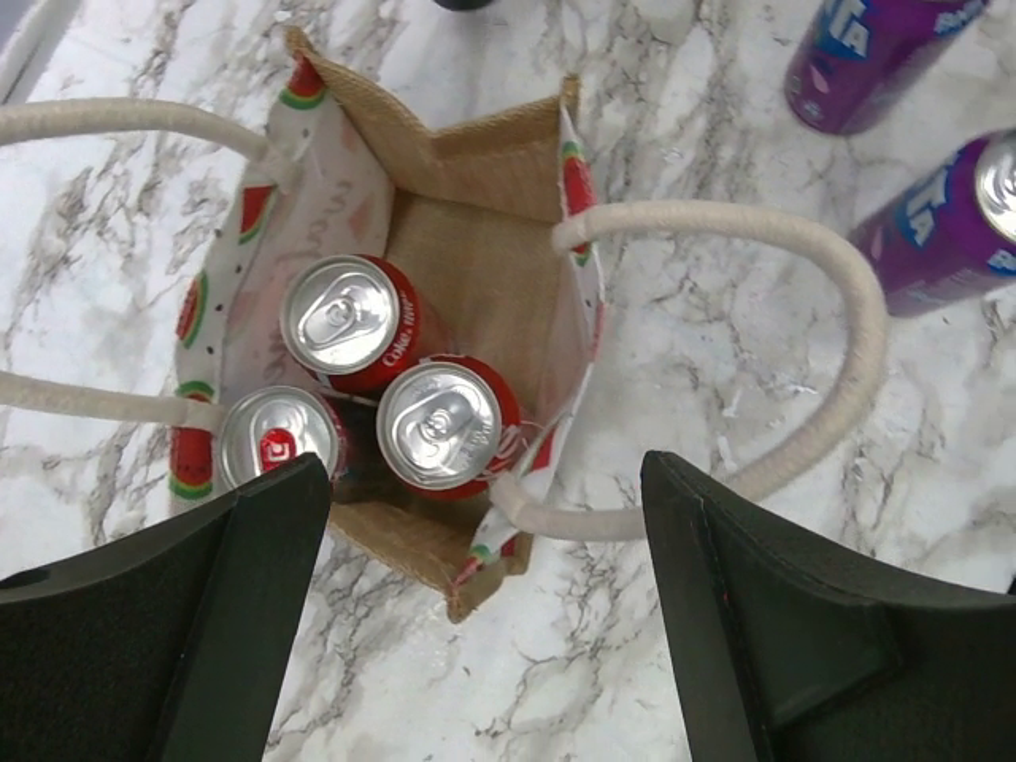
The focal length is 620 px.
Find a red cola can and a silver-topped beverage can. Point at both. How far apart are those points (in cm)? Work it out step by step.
Red cola can: at (357, 324), depth ≈ 27.2 cm
Silver-topped beverage can: at (940, 245), depth ≈ 27.3 cm
Gap in the image plane ≈ 26.0 cm
Depth gap = 27.3 - 27.2 = 0.1 cm
Straight-line distance = sqrt(gap in the image plane^2 + depth gap^2) = sqrt(26.0^2 + 0.1^2) = 26.0 cm
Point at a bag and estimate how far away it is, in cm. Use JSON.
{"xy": [502, 305], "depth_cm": 38.2}
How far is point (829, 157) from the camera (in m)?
0.372
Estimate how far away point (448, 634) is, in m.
0.369
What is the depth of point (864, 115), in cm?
34.4
